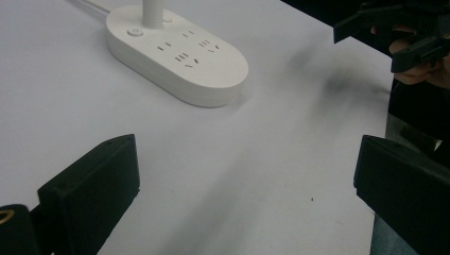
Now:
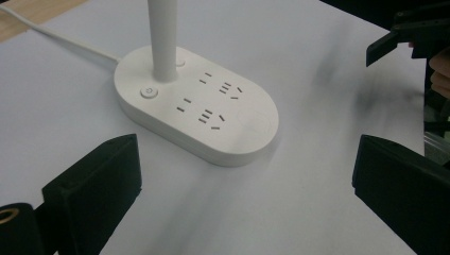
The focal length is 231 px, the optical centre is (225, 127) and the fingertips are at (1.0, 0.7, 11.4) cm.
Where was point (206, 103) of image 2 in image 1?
[184, 49]
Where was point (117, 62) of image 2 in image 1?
[112, 14]
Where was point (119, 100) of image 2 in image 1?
[107, 38]
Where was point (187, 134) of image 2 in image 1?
[161, 65]
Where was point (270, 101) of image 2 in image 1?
[242, 58]
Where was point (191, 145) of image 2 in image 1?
[164, 78]
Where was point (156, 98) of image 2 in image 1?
[140, 37]
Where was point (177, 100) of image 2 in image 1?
[159, 42]
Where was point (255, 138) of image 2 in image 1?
[223, 79]
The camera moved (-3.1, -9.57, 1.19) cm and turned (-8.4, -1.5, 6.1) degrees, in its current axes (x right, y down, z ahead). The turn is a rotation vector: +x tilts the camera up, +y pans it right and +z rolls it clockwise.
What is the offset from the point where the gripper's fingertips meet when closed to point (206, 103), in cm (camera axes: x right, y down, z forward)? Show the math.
In image 1: (184, 49)
Lens distortion: small
Corrected for the turn = (184, 49) rotated by (8.4, 1.5, -6.1) degrees = (177, 14)
Parallax in y = 14 - 103 = -89 px
Pixels from centre = 14 - 127 = -113 px
Depth = (focal length * move down - pixels from centre * move ahead) / parallax = (231 * (-9.57) - (-113) * 1.19) / (-89) = (-2210.67 - (-134.47)) / (-89) = -2076.2 / (-89) = 23.3 cm
Right of the camera = (x - centre x) * depth / focal length = (206 - 225) * 23.3 / 231 = -1.9 cm
Down from the camera = (y - centre y) * depth / focal length = (103 - 127) * 23.3 / 231 = -2.4 cm
From the fingertips = (right, down, depth) - fingertips = (-1.9, -2.4, 23.3) - (1.0, 0.7, 11.4) = (-2.9, -3.1, 11.9) cm
If I closed now, would that point be between the fingertips? no
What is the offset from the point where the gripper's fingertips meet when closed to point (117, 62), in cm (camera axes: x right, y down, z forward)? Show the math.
In image 1: (112, 14)
Lens distortion: small
Corrected for the turn = (112, 14) rotated by (8.4, 1.5, -6.1) degrees = (96, -16)
Parallax in y = -16 - 62 = -78 px
Pixels from centre = -16 - 127 = -143 px
Depth = (focal length * move down - pixels from centre * move ahead) / parallax = (231 * (-9.57) - (-143) * 1.19) / (-78) = (-2210.67 - (-170.17)) / (-78) = -2040.5 / (-78) = 26.2 cm
Right of the camera = (x - centre x) * depth / focal length = (117 - 225) * 26.2 / 231 = -12.2 cm
Down from the camera = (y - centre y) * depth / focal length = (62 - 127) * 26.2 / 231 = -7.4 cm
From the fingertips = (right, down, depth) - fingertips = (-12.2, -7.4, 26.2) - (1.0, 0.7, 11.4) = (-13.2, -8.1, 14.8) cm
If I closed now, would that point be between the fingertips? no
